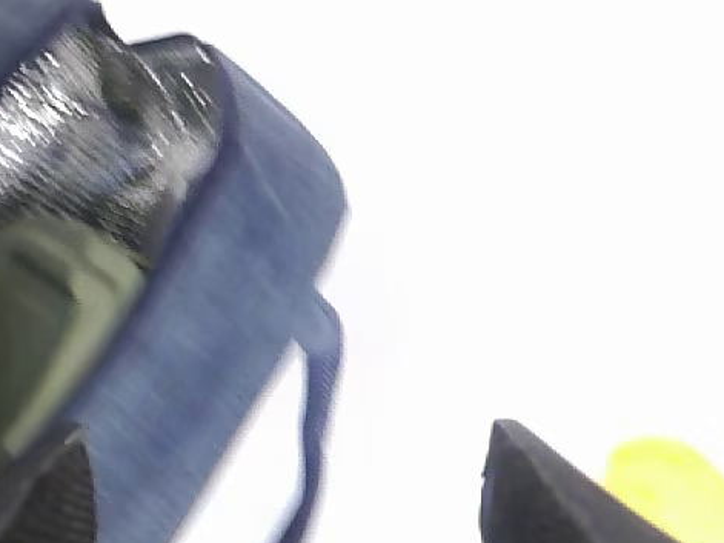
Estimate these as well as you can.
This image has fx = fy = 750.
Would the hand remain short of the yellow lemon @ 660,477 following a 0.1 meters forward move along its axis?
Yes.

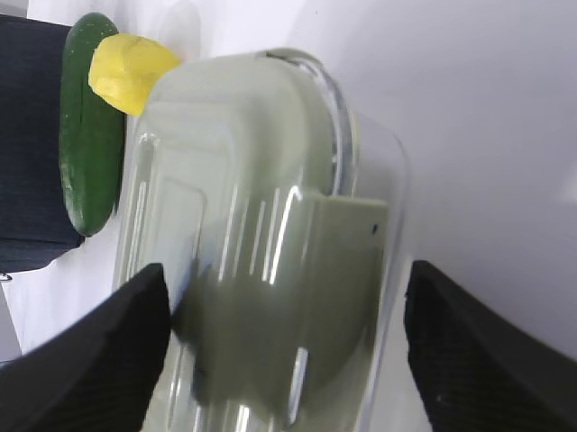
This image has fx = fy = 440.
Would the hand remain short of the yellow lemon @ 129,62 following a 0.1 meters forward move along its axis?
Yes.

